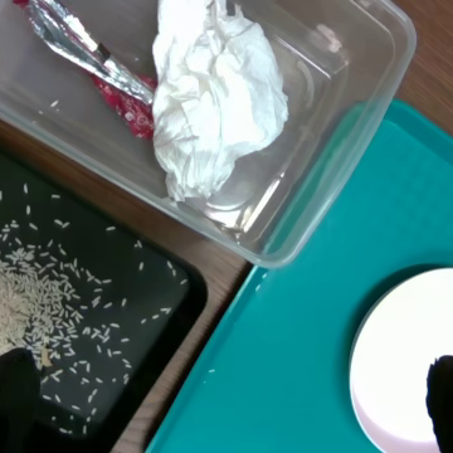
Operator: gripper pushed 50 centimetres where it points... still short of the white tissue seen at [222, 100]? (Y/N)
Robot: N
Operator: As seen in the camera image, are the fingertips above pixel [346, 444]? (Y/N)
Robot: Y
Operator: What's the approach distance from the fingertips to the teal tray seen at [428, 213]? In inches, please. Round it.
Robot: 11 inches
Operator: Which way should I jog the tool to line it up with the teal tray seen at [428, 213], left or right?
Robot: right
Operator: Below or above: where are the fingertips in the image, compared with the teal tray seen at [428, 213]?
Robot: below
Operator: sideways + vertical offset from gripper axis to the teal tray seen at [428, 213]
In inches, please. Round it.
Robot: right by 7 inches, then down by 3 inches
